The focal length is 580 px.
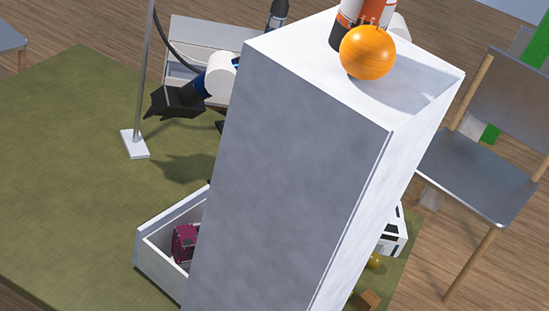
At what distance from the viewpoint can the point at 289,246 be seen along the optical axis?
90.5 cm

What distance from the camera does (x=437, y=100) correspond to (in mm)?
825

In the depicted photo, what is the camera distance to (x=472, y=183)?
215.3 centimetres

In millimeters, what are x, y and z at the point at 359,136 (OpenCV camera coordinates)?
(110, -25, 742)

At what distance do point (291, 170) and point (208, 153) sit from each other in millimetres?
831

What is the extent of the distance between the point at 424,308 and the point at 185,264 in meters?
1.286

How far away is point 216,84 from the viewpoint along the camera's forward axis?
4.132 ft

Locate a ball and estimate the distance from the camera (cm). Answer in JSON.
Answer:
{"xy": [374, 261], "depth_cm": 142.0}

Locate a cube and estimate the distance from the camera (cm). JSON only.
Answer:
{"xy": [367, 300], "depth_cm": 131.8}

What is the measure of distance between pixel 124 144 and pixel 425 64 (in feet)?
3.117

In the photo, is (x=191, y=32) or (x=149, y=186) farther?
(x=191, y=32)

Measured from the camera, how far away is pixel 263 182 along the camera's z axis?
0.884 metres

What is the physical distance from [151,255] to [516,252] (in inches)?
78.11

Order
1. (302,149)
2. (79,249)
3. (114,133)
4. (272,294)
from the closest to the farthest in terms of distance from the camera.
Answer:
(302,149) → (272,294) → (79,249) → (114,133)

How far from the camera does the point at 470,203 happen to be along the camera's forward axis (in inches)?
80.95

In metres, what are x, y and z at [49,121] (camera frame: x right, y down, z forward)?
(-0.618, -0.093, 1.580)

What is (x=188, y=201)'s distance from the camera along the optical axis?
1.295 meters

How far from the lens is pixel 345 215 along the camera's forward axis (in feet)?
2.655

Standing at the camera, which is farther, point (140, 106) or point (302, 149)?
point (140, 106)
